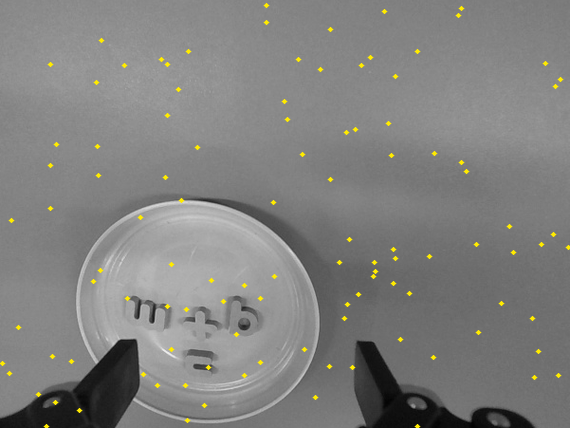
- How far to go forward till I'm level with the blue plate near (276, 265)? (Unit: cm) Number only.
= 13.8
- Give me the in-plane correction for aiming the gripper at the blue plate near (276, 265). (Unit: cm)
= 1.6 right / 1.5 up
